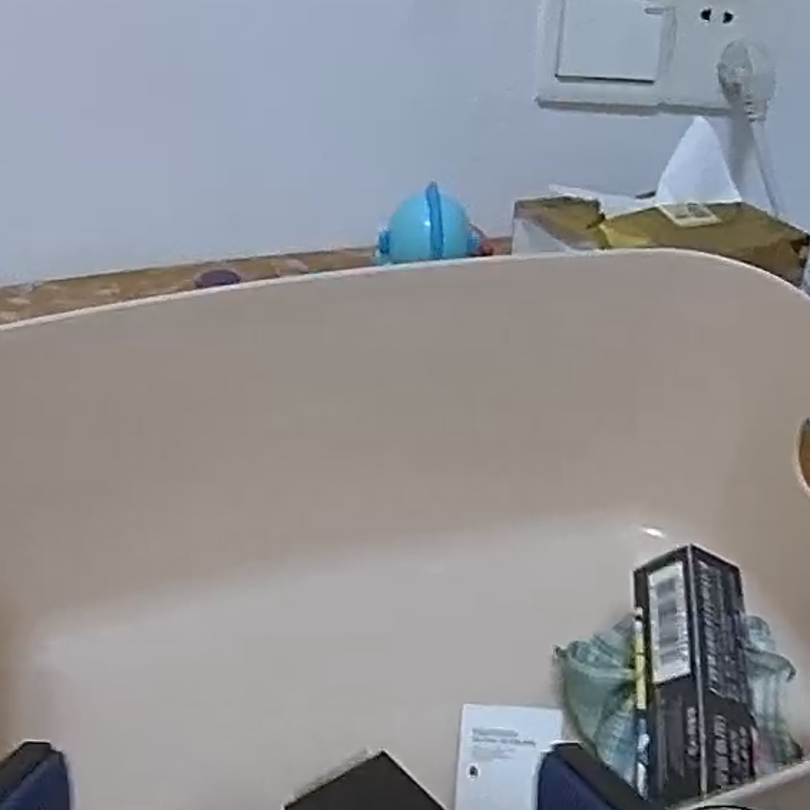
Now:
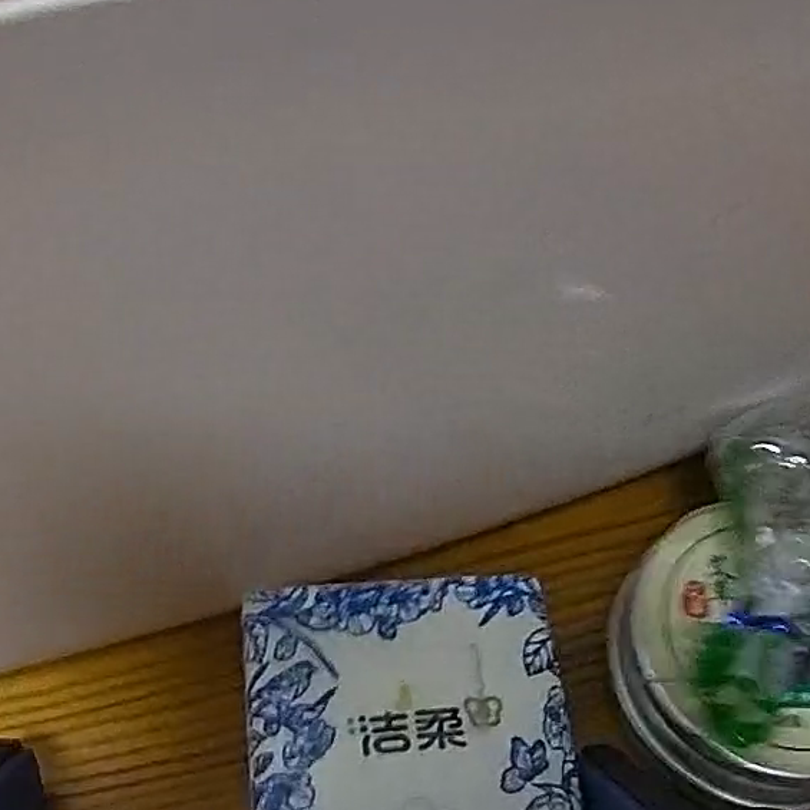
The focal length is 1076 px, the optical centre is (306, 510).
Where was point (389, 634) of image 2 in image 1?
out of view
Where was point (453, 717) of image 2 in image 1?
out of view
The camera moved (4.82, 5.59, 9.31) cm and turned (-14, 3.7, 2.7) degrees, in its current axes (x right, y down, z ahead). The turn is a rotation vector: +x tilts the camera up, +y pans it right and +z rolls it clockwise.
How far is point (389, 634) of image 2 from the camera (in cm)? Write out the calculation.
Same point in image 1: out of view, so can't triangulate
Estimated depth ≈ 14.6 cm
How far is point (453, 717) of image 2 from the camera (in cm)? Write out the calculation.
Same point in image 1: out of view, so can't triangulate
Estimated depth ≈ 13.8 cm
